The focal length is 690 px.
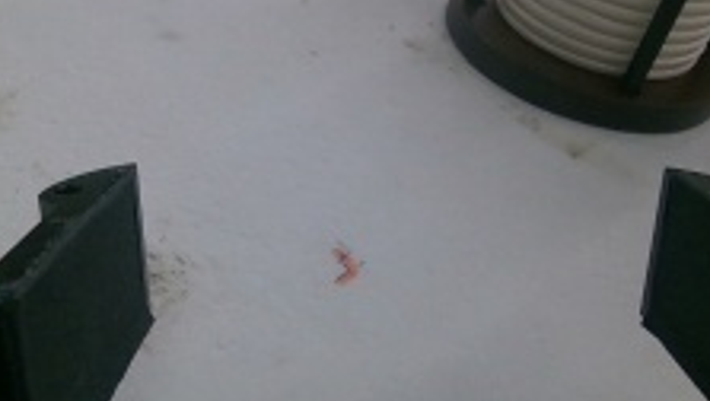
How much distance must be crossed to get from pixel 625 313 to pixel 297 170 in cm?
9.1

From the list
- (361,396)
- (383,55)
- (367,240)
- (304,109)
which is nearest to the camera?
(361,396)

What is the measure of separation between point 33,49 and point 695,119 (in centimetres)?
21.5

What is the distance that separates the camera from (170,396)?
12.9 centimetres

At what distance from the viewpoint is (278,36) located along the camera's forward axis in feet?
0.774

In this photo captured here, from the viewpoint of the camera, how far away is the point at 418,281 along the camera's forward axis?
16.4 cm

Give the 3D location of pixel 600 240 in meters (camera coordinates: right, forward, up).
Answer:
(0.067, 0.190, -0.011)

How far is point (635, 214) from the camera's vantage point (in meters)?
0.202

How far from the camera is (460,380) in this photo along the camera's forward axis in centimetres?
14.6

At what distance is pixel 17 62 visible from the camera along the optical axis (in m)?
0.199

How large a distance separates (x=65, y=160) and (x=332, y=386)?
90 mm

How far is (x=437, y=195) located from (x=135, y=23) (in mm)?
116

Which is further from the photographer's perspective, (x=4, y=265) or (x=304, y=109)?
(x=304, y=109)

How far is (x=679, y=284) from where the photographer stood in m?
0.099

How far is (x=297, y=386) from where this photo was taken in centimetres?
13.6

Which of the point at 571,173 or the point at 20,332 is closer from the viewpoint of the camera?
the point at 20,332

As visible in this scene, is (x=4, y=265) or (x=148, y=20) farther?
(x=148, y=20)

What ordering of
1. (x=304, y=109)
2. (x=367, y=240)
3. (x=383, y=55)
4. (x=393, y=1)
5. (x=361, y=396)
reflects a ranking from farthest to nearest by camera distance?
(x=393, y=1) → (x=383, y=55) → (x=304, y=109) → (x=367, y=240) → (x=361, y=396)

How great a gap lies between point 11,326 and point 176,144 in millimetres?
126

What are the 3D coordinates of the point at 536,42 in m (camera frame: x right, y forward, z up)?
(0.061, 0.234, 0.053)

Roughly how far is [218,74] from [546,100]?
0.349 ft

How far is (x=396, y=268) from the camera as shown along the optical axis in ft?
0.547

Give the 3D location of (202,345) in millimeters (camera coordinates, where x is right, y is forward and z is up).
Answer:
(-31, 139, -29)
